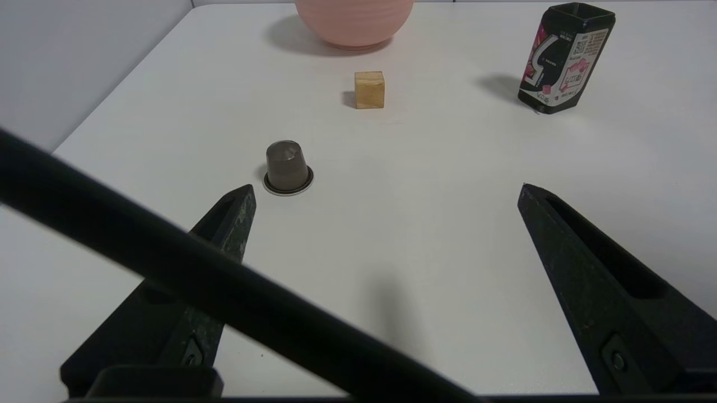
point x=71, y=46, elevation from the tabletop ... 2.0 inches
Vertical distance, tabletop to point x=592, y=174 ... 0.0 inches
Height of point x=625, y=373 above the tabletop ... 3.7 inches
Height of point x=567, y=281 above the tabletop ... 3.5 inches
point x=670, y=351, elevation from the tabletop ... 4.2 inches
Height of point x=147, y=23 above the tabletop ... 1.0 inches
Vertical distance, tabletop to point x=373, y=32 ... 1.2 inches
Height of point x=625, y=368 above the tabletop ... 3.7 inches
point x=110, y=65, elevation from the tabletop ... 0.7 inches
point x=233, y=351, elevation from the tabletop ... 0.0 inches
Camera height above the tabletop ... 6.8 inches
